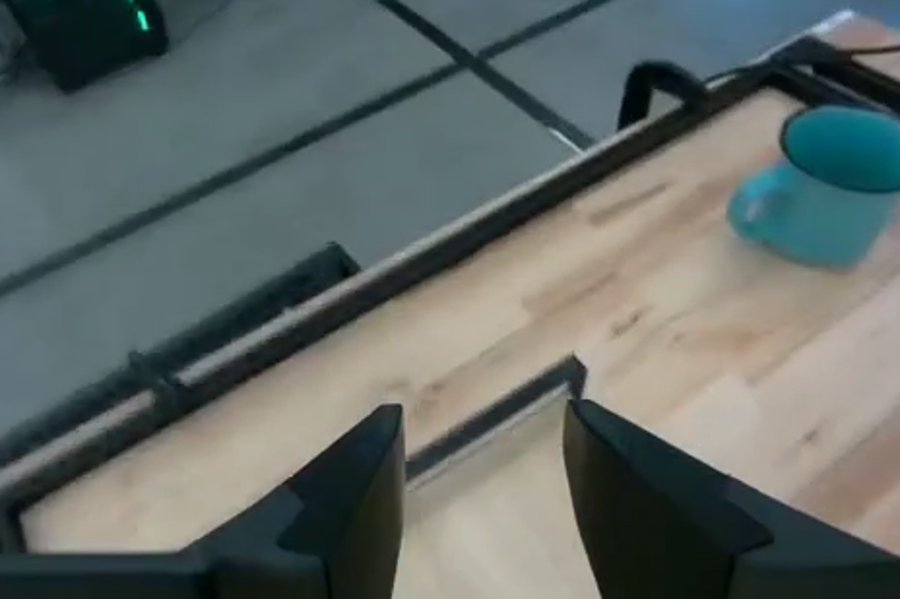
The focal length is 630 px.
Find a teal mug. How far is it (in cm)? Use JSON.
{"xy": [836, 185], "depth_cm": 47.8}
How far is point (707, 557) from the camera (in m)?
0.062
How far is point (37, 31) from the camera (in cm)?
227.7
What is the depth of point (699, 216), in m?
0.600
